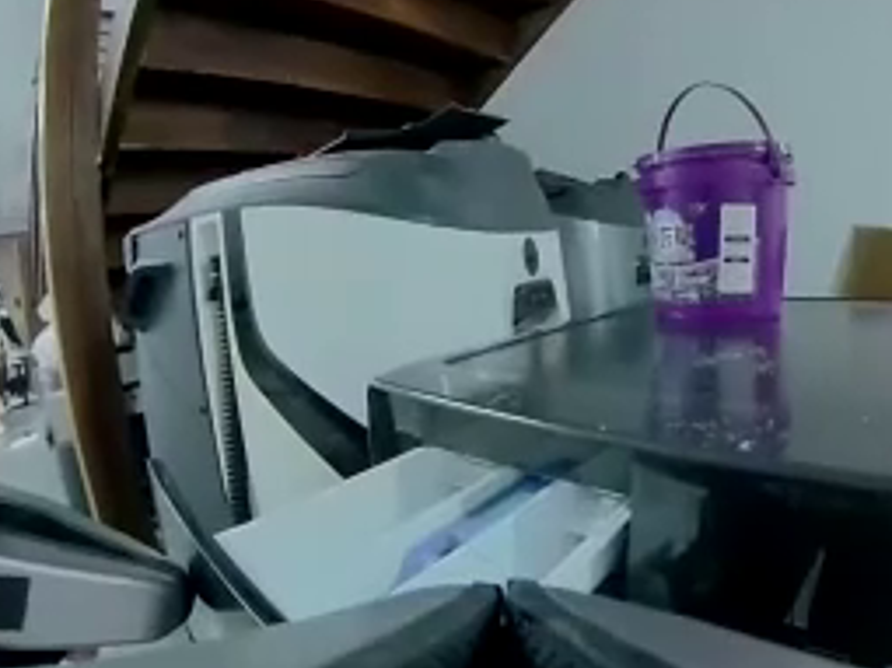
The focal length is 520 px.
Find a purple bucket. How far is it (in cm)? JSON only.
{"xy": [715, 232], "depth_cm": 48.0}
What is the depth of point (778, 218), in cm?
48.6
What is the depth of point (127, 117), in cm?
117.8
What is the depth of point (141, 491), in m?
1.349
